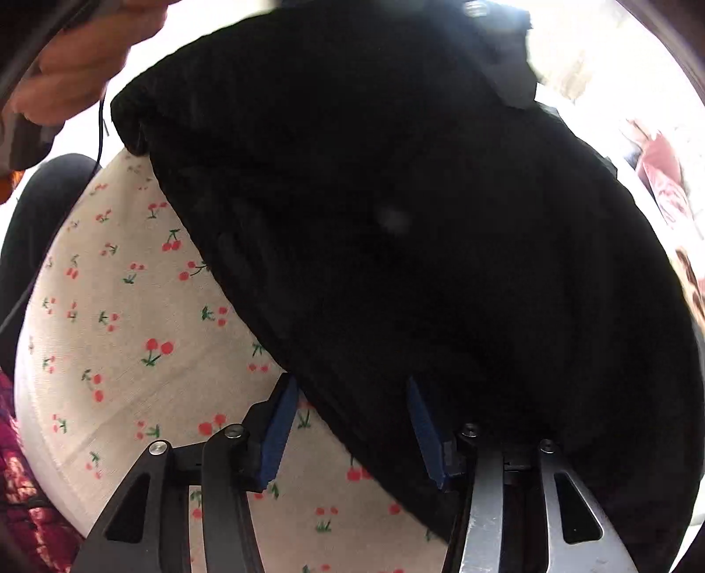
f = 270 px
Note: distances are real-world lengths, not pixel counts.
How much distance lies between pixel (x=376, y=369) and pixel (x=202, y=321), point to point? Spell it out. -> nine centimetres
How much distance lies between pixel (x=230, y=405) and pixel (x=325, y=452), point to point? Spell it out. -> five centimetres
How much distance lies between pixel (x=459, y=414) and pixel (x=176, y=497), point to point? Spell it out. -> nine centimetres
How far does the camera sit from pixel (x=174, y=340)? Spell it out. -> eleven centimetres
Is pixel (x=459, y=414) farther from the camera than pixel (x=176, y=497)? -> yes
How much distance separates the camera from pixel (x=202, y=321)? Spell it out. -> twelve centimetres
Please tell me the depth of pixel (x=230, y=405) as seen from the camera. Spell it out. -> eleven centimetres
